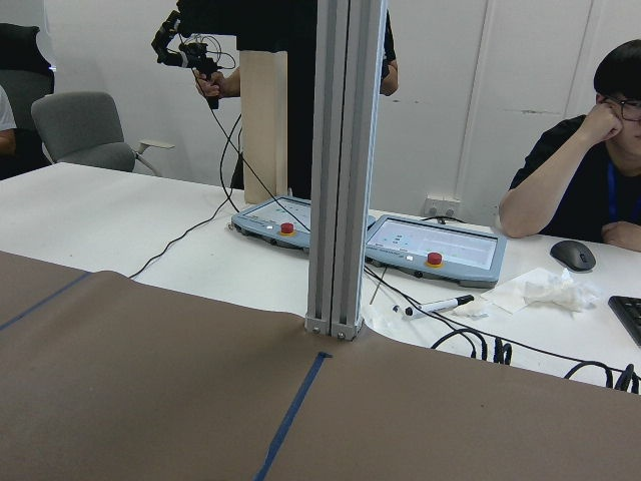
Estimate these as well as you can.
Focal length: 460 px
**Question:** Which is closer to where the photo was taken from, the surface at 252,80 or the surface at 526,126?
**Answer:** the surface at 252,80

**Question:** What depth does the camera see the surface at 428,426 at? A rough figure will do. Write numbers in words.
**Answer:** forty-seven centimetres

**Question:** How much farther from the camera is the surface at 594,58 than the surface at 287,305? A rough figure will do. Write numbers in words.
**Answer:** one hundred fifteen centimetres

**Question:** Where along the depth axis is the surface at 79,140, counting from the camera? A rough figure will do. Write numbers in words.
**Answer:** two hundred six centimetres

**Question:** I'm checking: the surface at 281,202 further than 50 centimetres from the camera? (yes/no)
**Answer:** yes

